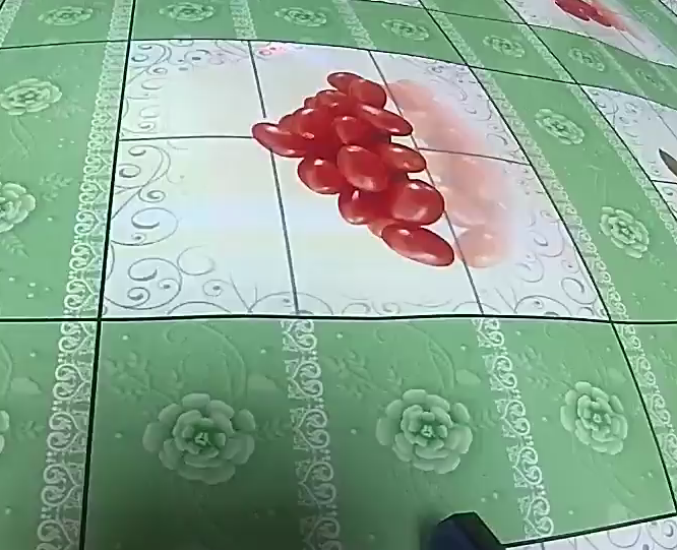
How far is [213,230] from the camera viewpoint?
0.524ft

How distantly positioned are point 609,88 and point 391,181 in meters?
0.168

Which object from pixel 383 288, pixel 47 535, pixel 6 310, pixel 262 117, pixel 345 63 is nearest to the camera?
pixel 47 535

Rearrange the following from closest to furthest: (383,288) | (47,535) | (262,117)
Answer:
(47,535) < (383,288) < (262,117)

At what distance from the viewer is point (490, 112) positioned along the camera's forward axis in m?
0.234

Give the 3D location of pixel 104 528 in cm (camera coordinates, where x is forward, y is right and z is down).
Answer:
(10.3, -4.2, 4.7)

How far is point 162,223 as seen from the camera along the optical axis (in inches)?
6.20

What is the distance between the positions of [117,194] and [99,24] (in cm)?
11.0

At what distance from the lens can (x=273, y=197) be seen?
0.173 metres

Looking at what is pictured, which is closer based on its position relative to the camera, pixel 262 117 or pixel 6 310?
pixel 6 310

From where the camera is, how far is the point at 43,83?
0.193m

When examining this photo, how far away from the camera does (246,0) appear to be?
0.263 m

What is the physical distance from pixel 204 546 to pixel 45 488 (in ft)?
0.108

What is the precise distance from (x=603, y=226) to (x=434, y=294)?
0.272 feet

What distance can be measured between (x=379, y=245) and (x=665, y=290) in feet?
0.335

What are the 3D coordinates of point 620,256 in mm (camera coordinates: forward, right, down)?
(194, 95, -8)

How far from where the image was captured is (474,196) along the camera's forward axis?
0.193 meters

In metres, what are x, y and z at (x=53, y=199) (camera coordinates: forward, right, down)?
(0.156, -0.076, -0.022)

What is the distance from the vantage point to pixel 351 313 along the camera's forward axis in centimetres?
15.0

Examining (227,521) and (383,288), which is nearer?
(227,521)

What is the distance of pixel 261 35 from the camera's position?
240 mm

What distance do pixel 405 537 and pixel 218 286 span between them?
0.072 meters

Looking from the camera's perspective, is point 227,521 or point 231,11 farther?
point 231,11
